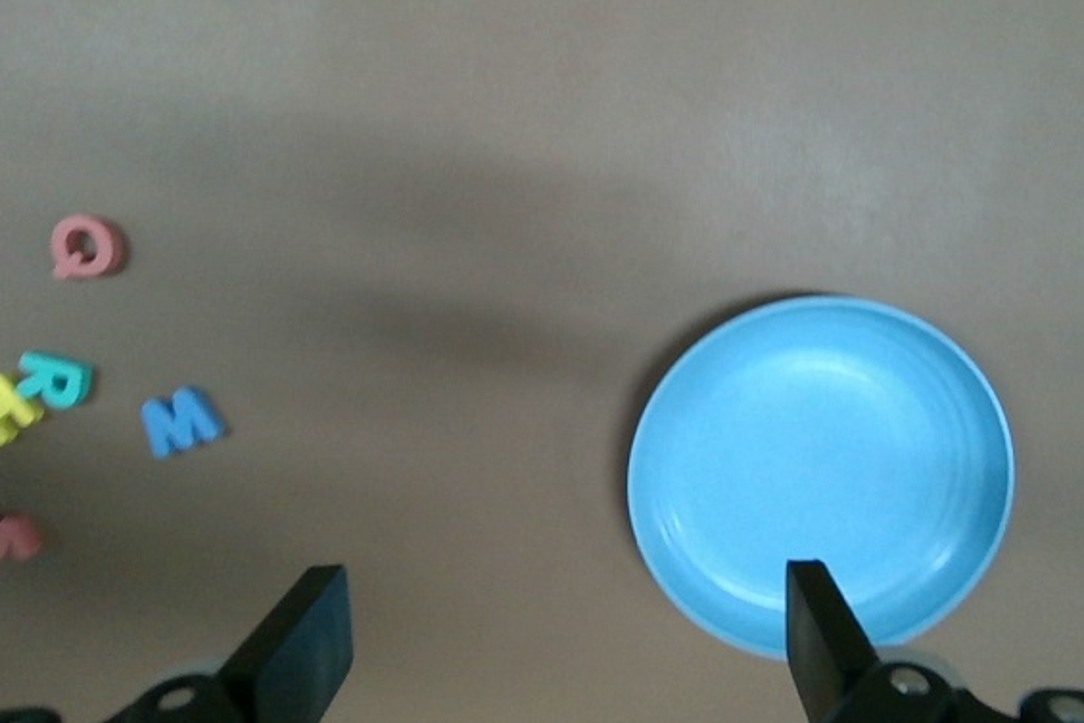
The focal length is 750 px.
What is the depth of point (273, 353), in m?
0.402
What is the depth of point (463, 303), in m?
0.395
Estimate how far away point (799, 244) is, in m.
0.386
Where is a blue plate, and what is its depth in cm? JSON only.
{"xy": [825, 428], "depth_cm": 39.6}
